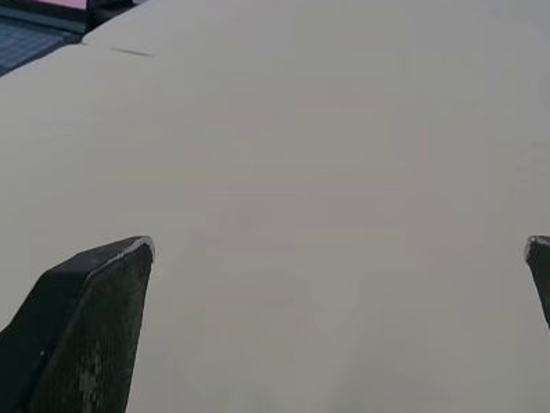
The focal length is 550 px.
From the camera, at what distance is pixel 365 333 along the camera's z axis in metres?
0.17

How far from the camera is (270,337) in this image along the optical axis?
0.17 m

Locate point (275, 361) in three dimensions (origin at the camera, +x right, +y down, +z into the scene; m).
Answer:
(0.000, 0.048, 0.168)

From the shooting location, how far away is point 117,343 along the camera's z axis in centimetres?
8.1

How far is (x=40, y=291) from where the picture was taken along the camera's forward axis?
0.07 metres

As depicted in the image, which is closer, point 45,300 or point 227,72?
point 45,300

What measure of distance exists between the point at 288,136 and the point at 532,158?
11.8 cm

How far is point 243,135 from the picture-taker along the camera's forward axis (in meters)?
0.28

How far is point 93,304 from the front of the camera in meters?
0.07

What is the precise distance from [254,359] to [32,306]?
0.11 metres

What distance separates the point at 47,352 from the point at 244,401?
10.5cm

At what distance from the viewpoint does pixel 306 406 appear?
0.16m

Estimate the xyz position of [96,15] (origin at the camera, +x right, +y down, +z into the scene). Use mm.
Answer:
(-238, -253, 730)

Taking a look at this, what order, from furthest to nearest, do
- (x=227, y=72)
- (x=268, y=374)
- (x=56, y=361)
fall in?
(x=227, y=72), (x=268, y=374), (x=56, y=361)

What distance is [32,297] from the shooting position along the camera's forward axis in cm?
7.3

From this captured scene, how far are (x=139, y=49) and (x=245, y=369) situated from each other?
0.903 feet

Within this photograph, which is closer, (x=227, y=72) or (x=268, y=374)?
(x=268, y=374)

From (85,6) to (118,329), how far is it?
0.71 meters

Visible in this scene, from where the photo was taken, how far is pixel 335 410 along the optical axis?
15.5 centimetres

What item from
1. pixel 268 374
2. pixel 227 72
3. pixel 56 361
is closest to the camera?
pixel 56 361

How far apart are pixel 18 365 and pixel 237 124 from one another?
0.776 ft

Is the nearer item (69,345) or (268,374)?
(69,345)

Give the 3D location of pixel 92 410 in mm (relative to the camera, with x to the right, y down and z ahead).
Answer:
(-24, 27, 72)
